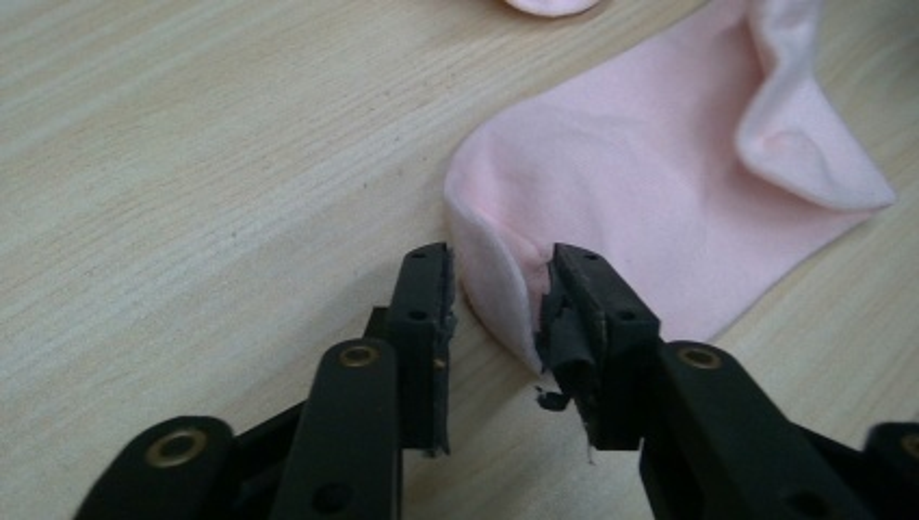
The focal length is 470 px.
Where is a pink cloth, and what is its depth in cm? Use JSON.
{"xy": [683, 165], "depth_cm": 13.4}
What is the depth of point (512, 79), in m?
0.138
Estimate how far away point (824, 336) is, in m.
0.126
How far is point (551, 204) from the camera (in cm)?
10.6
